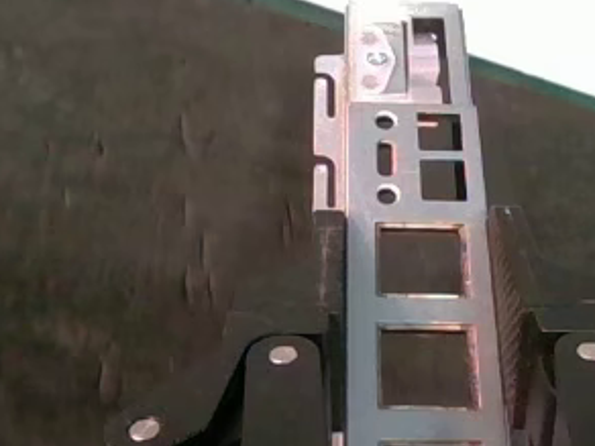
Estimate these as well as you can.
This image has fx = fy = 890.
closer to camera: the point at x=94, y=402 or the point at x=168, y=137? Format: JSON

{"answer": "point at x=94, y=402"}

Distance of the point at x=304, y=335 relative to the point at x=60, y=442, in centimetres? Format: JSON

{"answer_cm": 8}

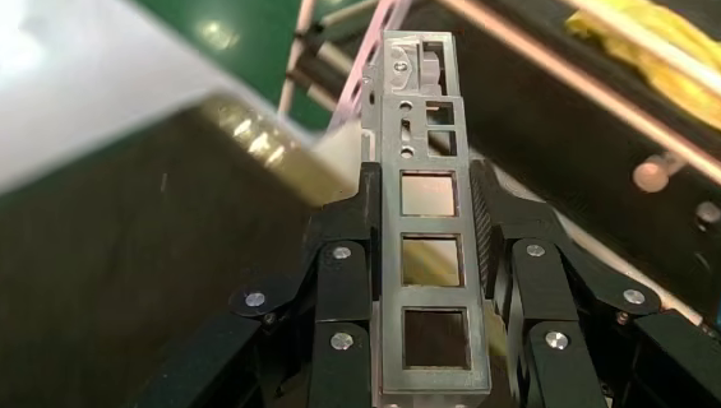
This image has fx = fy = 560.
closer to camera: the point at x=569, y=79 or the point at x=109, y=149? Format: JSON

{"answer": "point at x=109, y=149"}

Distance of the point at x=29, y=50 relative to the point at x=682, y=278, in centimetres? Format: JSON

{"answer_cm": 128}

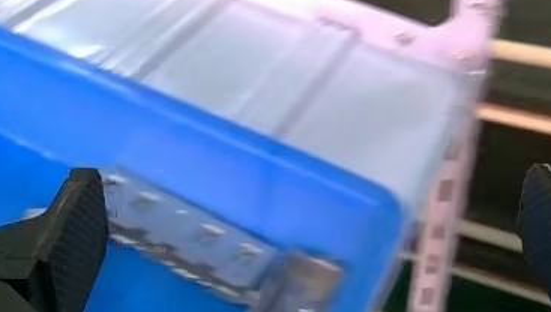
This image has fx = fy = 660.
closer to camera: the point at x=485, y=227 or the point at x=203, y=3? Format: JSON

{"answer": "point at x=203, y=3"}

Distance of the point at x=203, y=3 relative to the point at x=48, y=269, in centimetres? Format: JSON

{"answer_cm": 45}

